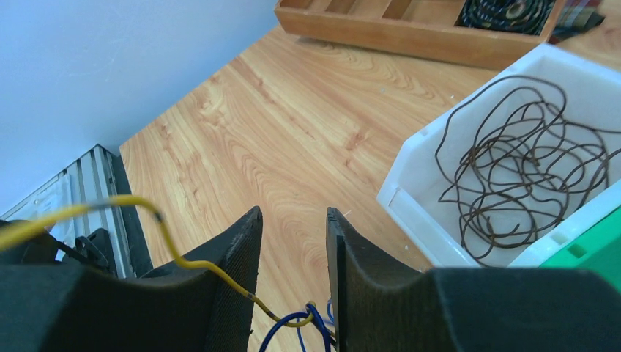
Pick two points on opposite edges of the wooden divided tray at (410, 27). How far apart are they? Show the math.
Actual size: about 32.6 cm
Edges: (294, 34), (551, 34)
Apparent size = 551 - 294 = 257 px
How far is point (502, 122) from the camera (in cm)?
28.1
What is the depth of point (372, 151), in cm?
35.5
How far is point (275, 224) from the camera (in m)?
0.349
